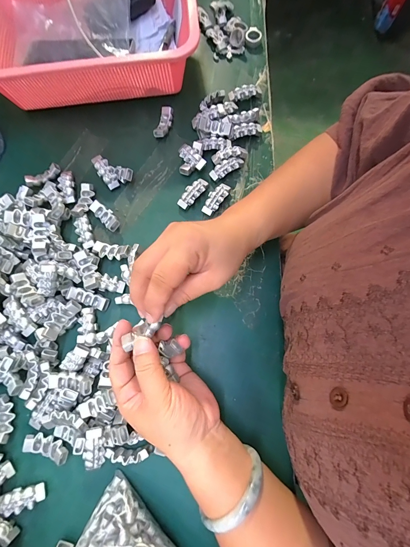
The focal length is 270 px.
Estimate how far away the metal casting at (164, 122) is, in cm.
38.9
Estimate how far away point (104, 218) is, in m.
0.345
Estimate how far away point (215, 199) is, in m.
0.347
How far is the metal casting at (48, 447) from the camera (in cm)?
28.4
